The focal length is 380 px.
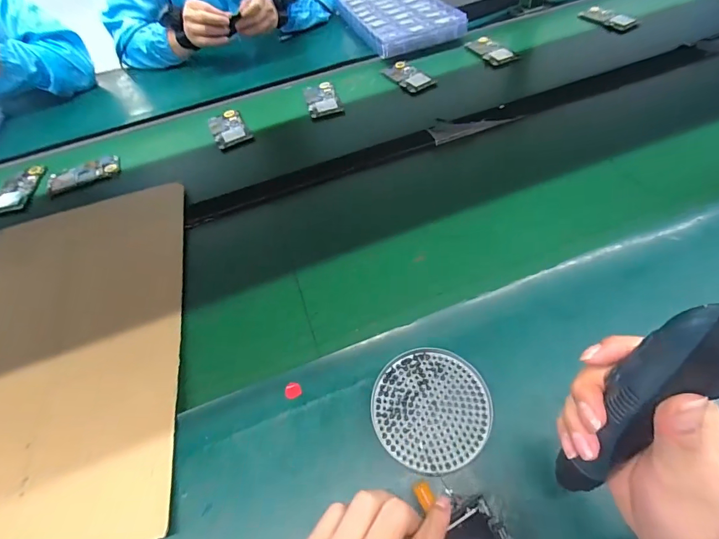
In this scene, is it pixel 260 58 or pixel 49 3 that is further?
pixel 49 3

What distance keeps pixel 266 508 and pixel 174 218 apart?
44.8 centimetres

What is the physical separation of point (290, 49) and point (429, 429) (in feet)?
3.171

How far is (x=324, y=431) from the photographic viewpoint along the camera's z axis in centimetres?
38.6

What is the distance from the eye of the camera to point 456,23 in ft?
2.638

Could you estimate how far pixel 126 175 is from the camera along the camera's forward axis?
0.714 metres

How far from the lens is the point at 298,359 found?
0.446 meters

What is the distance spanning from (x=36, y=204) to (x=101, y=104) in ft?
1.130

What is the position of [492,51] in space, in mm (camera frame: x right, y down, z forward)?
(285, -467, 787)

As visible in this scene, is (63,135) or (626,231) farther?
(63,135)

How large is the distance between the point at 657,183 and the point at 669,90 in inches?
11.21

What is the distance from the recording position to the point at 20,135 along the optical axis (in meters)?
0.821

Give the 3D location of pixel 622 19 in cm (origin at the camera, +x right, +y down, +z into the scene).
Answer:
(58.0, -55.2, 79.9)

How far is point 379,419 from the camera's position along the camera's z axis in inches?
14.92

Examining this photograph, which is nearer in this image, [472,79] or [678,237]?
[678,237]

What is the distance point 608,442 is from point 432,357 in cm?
18.5

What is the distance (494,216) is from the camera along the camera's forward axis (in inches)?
20.83

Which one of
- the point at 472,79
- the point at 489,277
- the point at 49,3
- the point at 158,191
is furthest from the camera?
the point at 49,3

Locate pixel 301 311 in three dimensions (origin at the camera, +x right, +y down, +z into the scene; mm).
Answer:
(-71, 52, 482)

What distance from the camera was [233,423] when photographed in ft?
1.342

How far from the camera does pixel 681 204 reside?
1.555 ft

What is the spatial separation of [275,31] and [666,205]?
92.8 centimetres

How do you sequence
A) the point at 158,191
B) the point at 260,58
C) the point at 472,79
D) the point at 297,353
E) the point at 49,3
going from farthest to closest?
the point at 49,3 → the point at 260,58 → the point at 472,79 → the point at 158,191 → the point at 297,353
